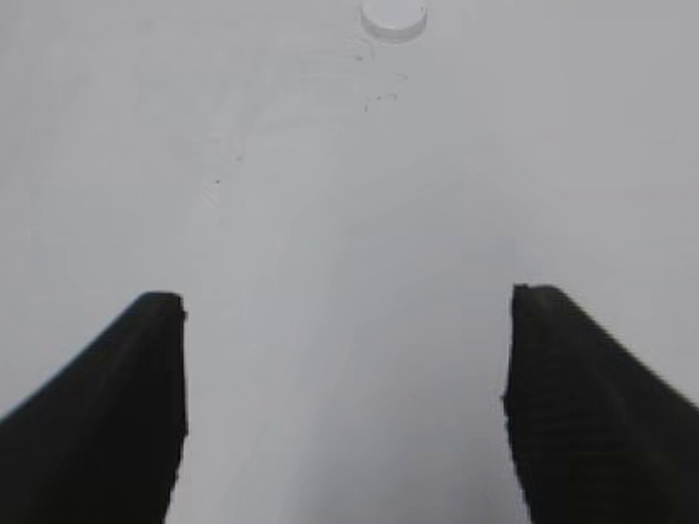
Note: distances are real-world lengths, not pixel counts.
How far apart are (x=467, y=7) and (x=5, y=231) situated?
287 millimetres

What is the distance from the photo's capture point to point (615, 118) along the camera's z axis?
0.444 metres

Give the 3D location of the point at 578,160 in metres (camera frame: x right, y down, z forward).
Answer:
(0.120, -0.053, 0.430)

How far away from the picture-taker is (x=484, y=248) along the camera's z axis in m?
0.401

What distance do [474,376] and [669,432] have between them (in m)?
0.287

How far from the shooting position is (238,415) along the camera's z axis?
0.357 m

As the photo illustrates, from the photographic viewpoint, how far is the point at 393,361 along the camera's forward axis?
1.215 ft

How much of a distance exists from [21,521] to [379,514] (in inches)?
11.10

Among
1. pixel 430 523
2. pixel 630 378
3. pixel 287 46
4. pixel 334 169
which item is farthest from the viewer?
pixel 287 46

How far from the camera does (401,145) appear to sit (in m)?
0.433

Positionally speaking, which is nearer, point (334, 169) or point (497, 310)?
point (497, 310)

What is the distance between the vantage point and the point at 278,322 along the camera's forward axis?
378mm

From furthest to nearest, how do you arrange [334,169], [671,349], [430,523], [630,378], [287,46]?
[287,46], [334,169], [671,349], [430,523], [630,378]

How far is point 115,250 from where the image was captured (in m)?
0.396

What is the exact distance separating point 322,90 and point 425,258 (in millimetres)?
119

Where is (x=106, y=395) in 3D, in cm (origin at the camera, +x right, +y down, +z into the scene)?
(-2.6, 1.4, 9.0)

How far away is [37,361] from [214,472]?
93 millimetres

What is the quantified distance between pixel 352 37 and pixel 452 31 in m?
0.059

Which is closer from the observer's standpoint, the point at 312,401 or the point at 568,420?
the point at 568,420

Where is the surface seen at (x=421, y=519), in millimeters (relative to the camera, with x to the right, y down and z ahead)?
(28, 100, 337)

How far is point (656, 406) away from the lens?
0.088 metres

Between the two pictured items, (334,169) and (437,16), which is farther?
(437,16)

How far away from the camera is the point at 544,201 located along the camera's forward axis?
1.365 feet
